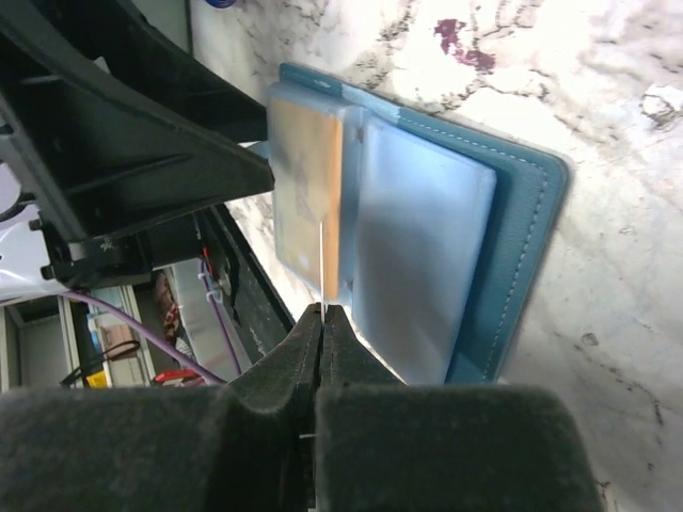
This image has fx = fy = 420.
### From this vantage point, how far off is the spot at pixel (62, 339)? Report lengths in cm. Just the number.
234.1

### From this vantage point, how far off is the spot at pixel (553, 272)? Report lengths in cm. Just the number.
10.9

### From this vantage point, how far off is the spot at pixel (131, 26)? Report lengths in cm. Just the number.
19.6

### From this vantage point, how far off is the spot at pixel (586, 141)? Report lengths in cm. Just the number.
9.4

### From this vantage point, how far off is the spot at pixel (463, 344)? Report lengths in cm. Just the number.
14.1

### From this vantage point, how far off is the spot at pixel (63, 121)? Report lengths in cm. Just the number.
15.3

